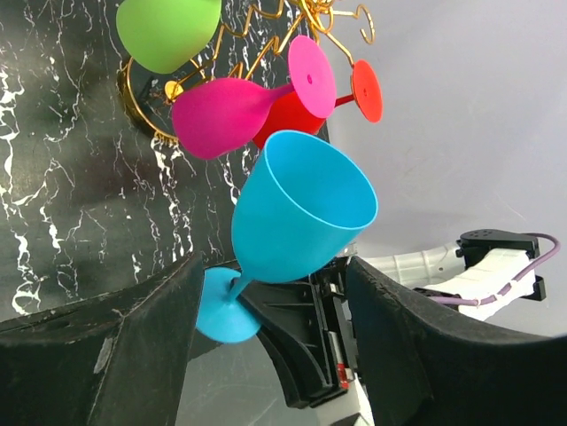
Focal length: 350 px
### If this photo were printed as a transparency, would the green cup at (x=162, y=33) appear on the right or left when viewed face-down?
Right

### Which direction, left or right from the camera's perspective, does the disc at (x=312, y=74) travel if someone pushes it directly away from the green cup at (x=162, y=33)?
Right

